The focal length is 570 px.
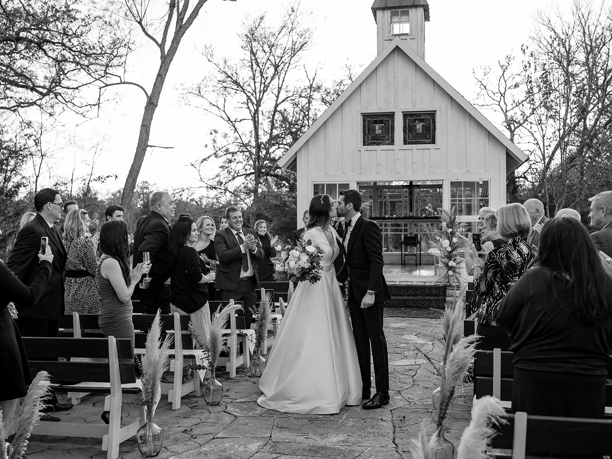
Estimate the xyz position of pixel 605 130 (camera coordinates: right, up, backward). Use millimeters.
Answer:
(11372, 3748, -21672)

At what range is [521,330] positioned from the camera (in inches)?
124

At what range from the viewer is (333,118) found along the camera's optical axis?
17494 mm

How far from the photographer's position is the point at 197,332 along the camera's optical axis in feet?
22.2

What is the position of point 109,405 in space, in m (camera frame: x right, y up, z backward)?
(-1.67, -1.50, -4.89)

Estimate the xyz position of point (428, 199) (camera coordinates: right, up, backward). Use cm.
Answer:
(410, 100, -1912)

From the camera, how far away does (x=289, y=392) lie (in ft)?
19.5

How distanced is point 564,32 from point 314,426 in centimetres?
2153

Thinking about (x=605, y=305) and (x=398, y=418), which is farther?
(x=398, y=418)

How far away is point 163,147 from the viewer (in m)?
17.6

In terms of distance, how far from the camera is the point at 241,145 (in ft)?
97.7

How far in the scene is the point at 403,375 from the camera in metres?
7.59

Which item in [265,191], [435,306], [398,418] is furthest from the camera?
[265,191]

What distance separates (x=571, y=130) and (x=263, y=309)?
18.8 meters

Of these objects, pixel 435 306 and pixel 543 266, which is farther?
pixel 435 306

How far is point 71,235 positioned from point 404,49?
12706 mm

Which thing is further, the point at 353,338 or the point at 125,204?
the point at 125,204

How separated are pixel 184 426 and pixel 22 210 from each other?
604 inches

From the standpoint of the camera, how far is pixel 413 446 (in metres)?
3.36

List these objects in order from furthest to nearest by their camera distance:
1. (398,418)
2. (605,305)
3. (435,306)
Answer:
1. (435,306)
2. (398,418)
3. (605,305)

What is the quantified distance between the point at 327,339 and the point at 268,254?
17.5ft

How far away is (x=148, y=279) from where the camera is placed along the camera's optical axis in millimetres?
6613

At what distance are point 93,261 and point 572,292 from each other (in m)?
5.39
